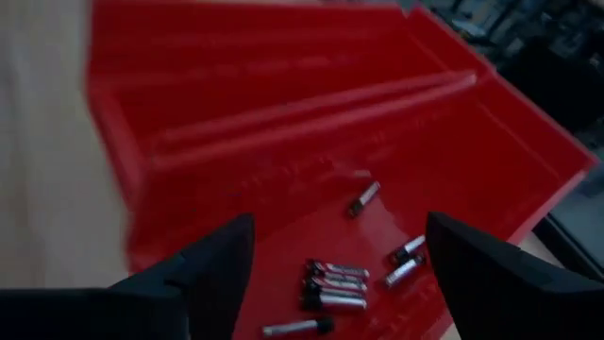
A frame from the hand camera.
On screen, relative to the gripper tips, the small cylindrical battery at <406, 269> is lower.
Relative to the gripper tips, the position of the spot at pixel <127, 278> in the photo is lower.
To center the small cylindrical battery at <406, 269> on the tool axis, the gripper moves 6 centimetres right and 9 centimetres down.
